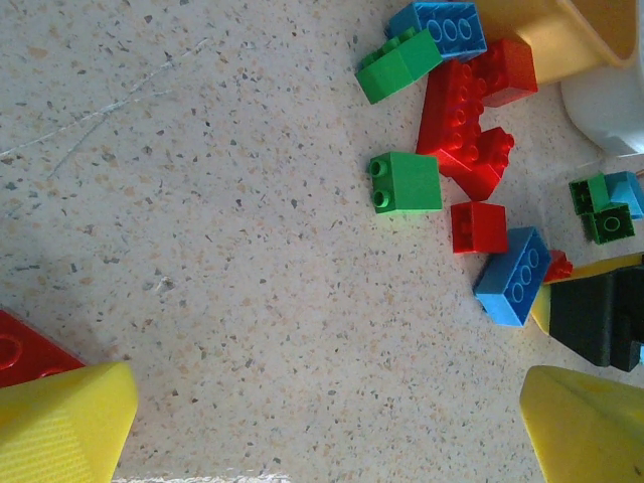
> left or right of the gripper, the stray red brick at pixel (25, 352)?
left
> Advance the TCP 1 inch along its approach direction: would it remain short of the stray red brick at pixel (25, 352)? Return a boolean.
False
